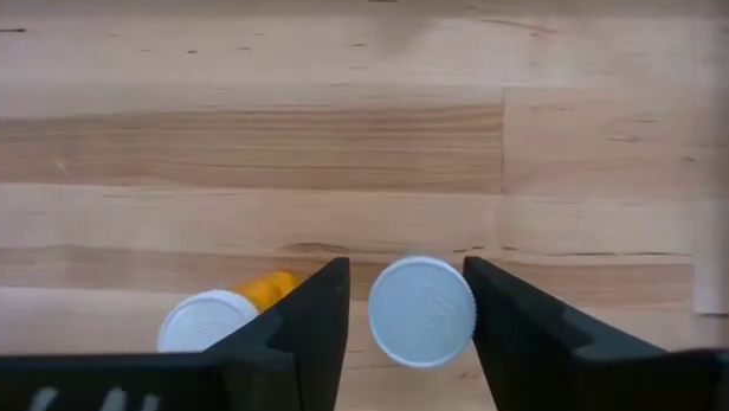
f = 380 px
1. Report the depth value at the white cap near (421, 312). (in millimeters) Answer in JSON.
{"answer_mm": 85}
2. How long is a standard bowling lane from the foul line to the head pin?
It is 60 feet, or about 18.3 metres, long.
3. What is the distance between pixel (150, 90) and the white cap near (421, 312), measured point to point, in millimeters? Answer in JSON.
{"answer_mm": 151}
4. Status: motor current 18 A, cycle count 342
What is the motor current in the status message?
18 A
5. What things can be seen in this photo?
Two round white caps, an orange bottle, black gripper fingers, a wooden surface
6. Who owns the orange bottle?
Can't tell from the photo
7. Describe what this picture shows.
A black gripper has its two fingers on either side of a round white cap above a wooden surface, with an orange bottle with a white cap lying to the left.
